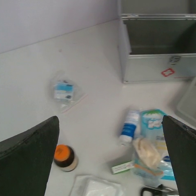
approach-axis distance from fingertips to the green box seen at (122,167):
4.5 cm
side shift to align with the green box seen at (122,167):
right by 2.2 cm
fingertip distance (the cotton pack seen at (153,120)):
32.9 cm
